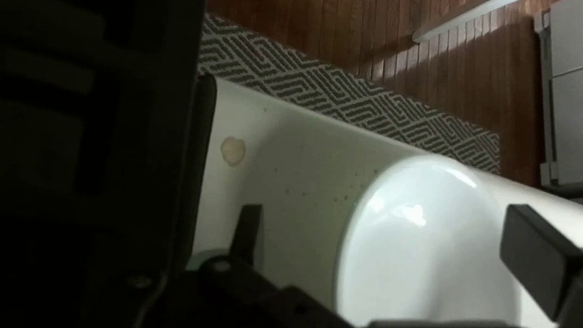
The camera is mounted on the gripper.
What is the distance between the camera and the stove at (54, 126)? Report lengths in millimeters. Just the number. 177
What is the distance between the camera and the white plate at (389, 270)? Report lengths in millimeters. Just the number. 255
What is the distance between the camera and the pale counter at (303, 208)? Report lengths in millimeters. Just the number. 230
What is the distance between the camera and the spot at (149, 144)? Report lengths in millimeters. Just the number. 157
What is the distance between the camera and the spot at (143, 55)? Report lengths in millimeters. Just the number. 159
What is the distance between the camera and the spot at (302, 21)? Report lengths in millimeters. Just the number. 1516
